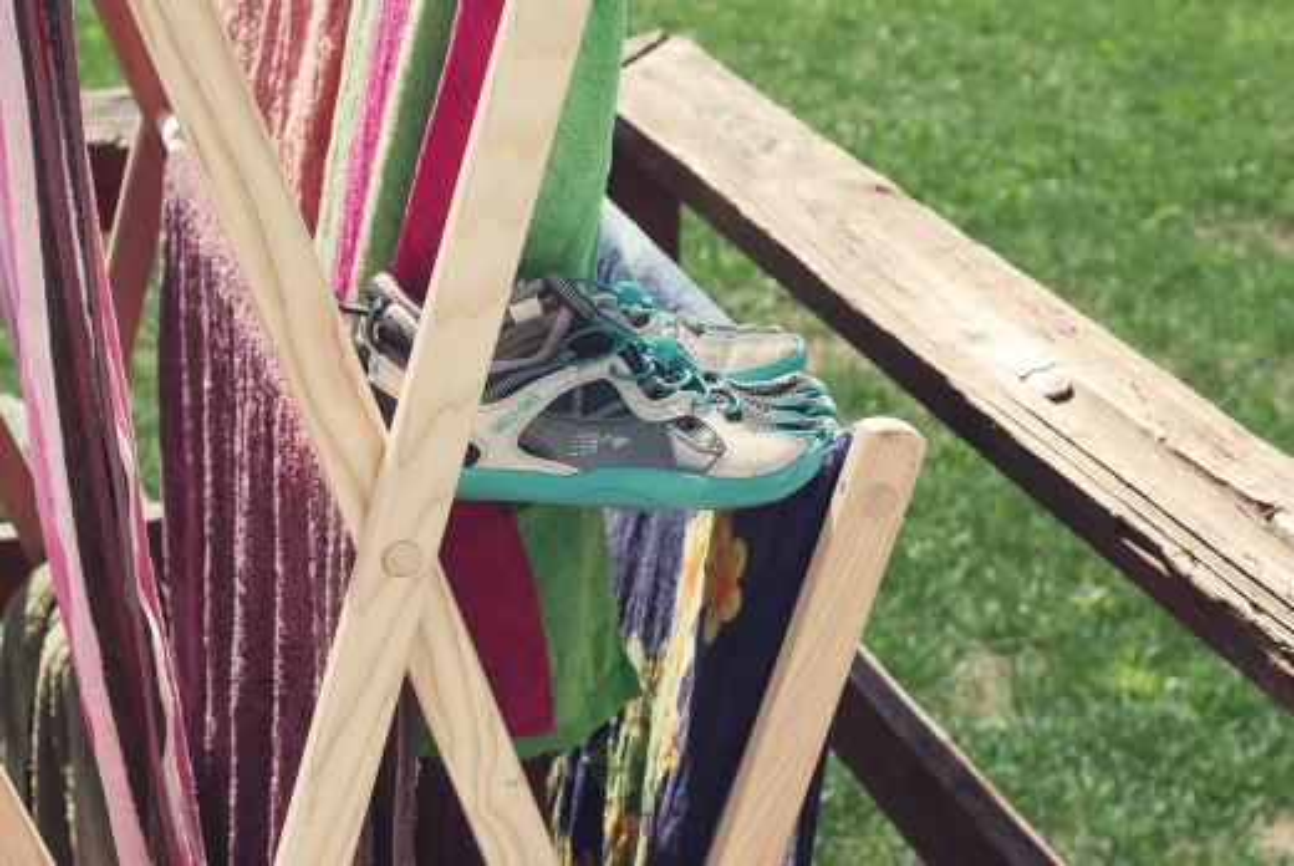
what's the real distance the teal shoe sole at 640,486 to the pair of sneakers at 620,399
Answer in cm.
5
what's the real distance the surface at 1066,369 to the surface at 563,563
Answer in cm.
39
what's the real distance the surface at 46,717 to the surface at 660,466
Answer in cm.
90
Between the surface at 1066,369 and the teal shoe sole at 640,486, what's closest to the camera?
teal shoe sole at 640,486
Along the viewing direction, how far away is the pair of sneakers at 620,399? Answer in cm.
172
